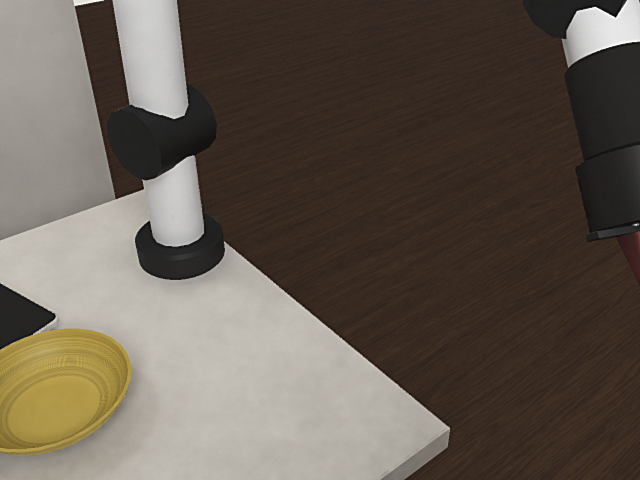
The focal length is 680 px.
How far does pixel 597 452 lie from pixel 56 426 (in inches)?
56.61

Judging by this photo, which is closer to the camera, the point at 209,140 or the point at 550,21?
the point at 550,21

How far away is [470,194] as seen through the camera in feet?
8.759

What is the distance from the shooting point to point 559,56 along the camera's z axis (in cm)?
392.4

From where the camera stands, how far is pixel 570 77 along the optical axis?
52.3cm

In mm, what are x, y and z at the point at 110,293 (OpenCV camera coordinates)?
(-235, 60, 765)

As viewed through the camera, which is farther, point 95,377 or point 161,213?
point 161,213

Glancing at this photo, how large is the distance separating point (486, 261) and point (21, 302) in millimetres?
1801

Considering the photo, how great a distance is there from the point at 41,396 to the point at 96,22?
4.421m

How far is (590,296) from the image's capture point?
2149 mm

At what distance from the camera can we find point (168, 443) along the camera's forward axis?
593 mm

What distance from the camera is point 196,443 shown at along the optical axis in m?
0.593

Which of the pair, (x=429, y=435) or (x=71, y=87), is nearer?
(x=429, y=435)

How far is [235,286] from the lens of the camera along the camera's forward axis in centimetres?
77.3

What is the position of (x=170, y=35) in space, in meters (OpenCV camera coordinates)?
(-0.143, -0.196, 0.651)

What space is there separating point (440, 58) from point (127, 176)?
79.14 inches

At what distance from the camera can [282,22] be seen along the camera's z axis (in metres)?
4.515
